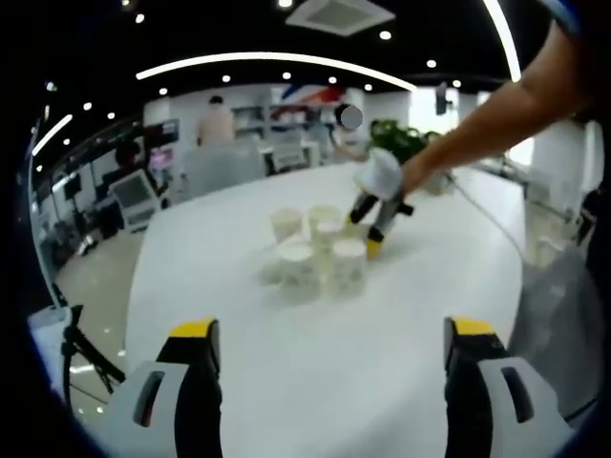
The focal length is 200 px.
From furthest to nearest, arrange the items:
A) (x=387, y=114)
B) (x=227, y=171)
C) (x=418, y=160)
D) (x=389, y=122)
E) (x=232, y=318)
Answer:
(x=387, y=114), (x=227, y=171), (x=389, y=122), (x=418, y=160), (x=232, y=318)

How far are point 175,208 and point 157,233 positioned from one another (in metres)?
0.27

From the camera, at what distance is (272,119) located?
458.3cm

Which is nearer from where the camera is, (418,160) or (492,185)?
(418,160)

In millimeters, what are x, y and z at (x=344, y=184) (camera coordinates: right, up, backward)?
(84, 229, -909)

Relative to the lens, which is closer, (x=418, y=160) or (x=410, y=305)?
(x=410, y=305)

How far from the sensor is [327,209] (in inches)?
17.28

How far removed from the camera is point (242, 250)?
456mm

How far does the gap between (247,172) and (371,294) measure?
0.98 meters

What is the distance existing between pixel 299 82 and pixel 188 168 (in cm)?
534.4

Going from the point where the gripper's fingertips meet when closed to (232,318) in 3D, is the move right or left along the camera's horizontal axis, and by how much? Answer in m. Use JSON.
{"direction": "left", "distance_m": 0.148}

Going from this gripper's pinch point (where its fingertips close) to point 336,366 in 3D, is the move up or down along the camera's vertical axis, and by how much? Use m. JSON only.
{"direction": "down", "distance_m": 0.116}

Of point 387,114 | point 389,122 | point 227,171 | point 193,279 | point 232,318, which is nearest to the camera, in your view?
point 232,318

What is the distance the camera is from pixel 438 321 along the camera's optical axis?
263mm

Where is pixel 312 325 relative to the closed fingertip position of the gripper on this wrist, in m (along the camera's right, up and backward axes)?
(-0.017, -0.083, -0.154)

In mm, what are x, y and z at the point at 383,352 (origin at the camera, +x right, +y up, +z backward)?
(76, -156, -231)

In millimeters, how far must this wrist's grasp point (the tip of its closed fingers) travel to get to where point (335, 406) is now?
152

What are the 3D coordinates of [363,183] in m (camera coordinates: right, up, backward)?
(0.062, 0.085, -0.327)

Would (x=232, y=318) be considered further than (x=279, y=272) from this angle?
No

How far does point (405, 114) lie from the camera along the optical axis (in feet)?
16.40

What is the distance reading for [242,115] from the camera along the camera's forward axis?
4153mm

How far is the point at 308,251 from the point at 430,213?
495 millimetres

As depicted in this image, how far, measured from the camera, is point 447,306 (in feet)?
0.93

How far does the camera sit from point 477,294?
29.5 centimetres

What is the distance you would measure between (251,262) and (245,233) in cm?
14.6

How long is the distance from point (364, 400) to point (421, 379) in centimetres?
7.7

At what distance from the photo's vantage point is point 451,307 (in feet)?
0.92
